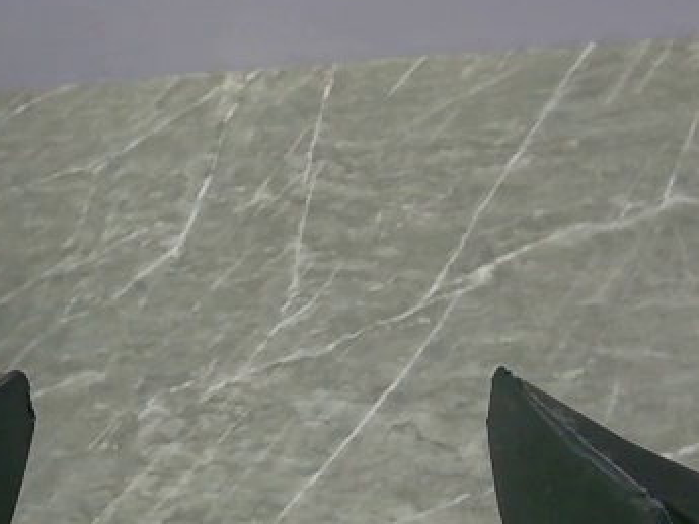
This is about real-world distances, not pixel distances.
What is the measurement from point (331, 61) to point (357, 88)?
63mm

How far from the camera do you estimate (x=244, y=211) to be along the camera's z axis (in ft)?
2.24

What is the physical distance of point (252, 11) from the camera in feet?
2.60

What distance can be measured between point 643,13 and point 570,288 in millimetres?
284

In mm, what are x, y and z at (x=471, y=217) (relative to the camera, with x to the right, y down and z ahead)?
(90, -33, 608)

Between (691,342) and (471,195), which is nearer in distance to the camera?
(691,342)

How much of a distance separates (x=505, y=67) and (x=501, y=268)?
0.24 m

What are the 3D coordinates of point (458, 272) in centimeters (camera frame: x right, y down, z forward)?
(7.6, 0.8, 57.3)

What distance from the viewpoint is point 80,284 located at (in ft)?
2.22

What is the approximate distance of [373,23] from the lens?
2.508 feet

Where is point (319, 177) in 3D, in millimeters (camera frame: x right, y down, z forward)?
(-27, -73, 687)

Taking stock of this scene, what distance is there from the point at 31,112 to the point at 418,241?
1.828 feet

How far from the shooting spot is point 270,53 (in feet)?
2.71

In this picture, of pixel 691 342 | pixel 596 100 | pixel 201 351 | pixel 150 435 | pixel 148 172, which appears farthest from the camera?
pixel 148 172

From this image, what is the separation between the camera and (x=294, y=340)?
568 millimetres

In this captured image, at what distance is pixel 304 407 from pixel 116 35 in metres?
0.54

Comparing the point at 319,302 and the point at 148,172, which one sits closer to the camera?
the point at 319,302

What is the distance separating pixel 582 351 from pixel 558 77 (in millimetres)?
286

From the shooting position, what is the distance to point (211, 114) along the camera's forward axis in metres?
0.81

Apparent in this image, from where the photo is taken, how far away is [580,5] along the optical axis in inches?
27.34

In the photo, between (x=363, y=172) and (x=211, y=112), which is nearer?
(x=363, y=172)

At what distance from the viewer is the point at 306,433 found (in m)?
0.51

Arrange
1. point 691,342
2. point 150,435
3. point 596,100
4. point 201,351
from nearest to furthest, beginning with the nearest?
point 691,342 → point 150,435 → point 201,351 → point 596,100
